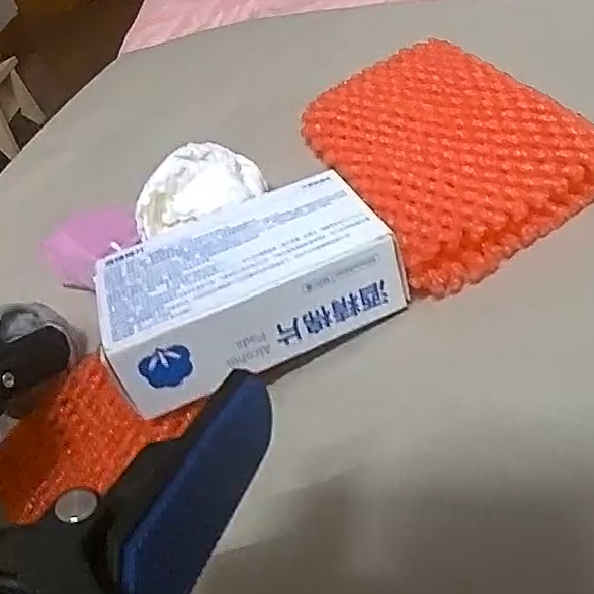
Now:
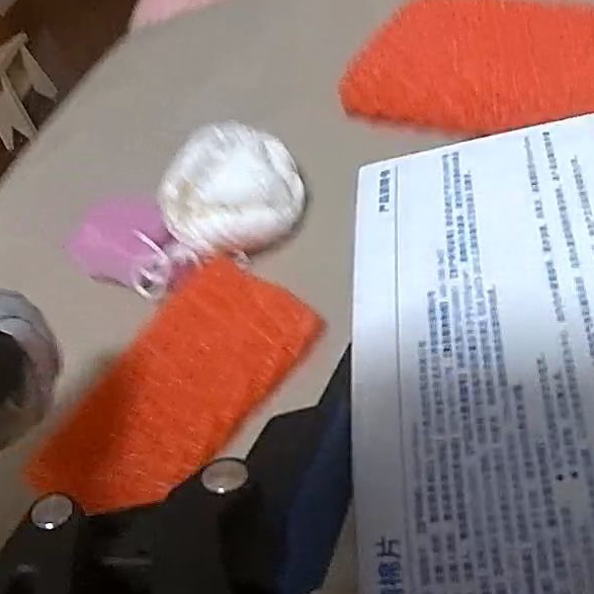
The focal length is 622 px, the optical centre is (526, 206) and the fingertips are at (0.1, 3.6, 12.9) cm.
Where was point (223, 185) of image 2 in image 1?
[196, 198]
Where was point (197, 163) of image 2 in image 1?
[174, 177]
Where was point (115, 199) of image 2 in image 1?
[93, 212]
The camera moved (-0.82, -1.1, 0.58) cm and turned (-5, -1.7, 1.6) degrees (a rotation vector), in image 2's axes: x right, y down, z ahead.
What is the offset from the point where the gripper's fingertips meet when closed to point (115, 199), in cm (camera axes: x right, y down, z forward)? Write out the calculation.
Match in image 1: (93, 212)
Lens distortion: too large to triangulate
Depth ≈ 26.2 cm
Right of the camera ≈ -20.6 cm
Down from the camera ≈ -0.3 cm
From the fingertips = (right, down, depth) - fingertips = (-20.6, -0.3, 26.2) - (0.1, 3.6, 12.9) = (-20.7, -3.9, 13.3) cm
Between the fingers? no
